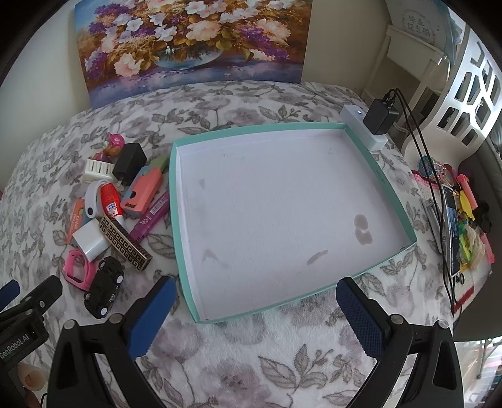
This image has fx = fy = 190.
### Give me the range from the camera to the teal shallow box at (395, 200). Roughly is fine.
Around 23 centimetres.

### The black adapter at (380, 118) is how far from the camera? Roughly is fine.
Around 26 centimetres.

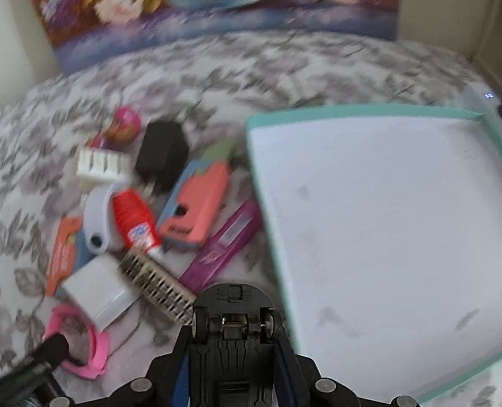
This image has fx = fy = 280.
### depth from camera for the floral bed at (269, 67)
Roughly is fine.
Around 32 centimetres.

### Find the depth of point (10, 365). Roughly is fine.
Around 15 centimetres.

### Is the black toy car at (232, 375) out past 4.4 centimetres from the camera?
Yes.

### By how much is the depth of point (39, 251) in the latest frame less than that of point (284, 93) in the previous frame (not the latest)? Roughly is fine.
16 centimetres.

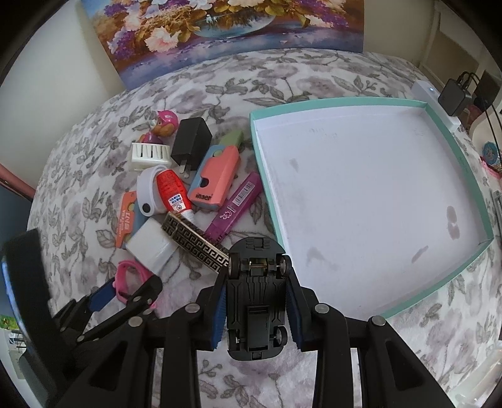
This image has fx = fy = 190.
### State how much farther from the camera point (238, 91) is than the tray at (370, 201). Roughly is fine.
Around 8 centimetres.

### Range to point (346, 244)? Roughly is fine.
Around 16 centimetres.

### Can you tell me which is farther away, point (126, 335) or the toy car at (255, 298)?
The toy car at (255, 298).

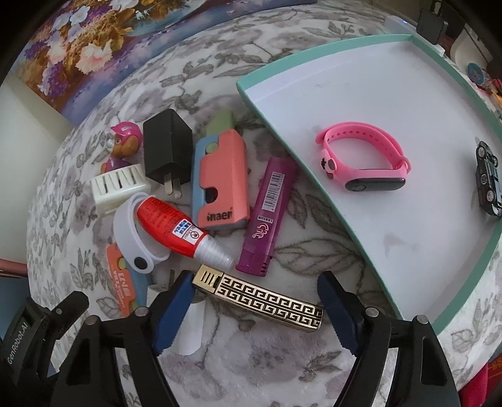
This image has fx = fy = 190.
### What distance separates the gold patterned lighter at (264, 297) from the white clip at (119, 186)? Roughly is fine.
Around 13 centimetres.

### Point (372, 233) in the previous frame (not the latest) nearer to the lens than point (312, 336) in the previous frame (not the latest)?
No.

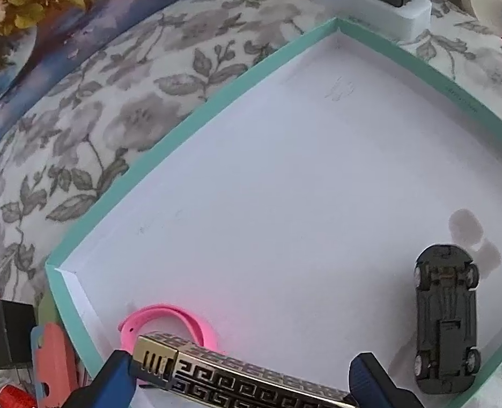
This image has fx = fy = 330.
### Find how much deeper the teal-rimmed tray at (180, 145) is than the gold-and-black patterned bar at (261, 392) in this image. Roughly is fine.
Around 13 centimetres.

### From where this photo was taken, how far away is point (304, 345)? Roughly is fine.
Around 17 centimetres.

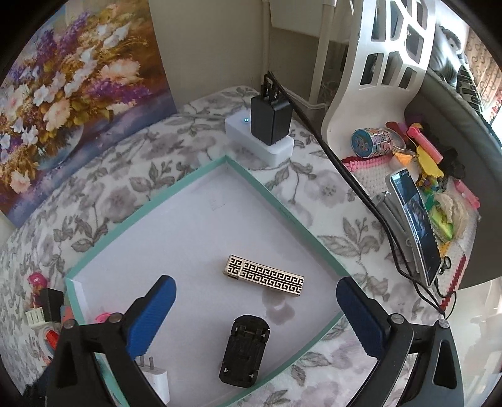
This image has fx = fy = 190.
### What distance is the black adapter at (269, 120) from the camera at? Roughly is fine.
Around 21 centimetres.

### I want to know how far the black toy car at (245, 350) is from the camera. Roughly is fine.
Around 15 centimetres.

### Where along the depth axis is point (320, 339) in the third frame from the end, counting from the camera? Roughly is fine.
Around 11 centimetres.

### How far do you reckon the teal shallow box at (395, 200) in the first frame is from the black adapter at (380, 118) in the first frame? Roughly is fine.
Around 16 centimetres.

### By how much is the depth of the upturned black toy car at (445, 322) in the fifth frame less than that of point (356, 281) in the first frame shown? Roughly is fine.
7 centimetres.

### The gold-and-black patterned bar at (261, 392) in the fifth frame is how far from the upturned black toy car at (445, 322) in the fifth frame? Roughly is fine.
Around 10 centimetres.

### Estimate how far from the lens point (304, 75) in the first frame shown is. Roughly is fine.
Around 43 centimetres.

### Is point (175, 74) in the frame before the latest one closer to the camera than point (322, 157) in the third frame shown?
No.

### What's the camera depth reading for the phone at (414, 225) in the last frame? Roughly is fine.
Around 18 centimetres.

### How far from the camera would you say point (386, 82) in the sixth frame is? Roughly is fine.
Around 27 centimetres.

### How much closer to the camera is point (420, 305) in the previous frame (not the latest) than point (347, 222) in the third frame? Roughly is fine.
3 centimetres.

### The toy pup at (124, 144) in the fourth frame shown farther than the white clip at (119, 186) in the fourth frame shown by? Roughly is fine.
Around 3 centimetres.

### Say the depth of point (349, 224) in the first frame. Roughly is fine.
Around 23 centimetres.

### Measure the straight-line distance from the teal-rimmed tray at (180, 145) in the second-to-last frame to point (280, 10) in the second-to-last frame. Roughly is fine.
Around 19 centimetres.

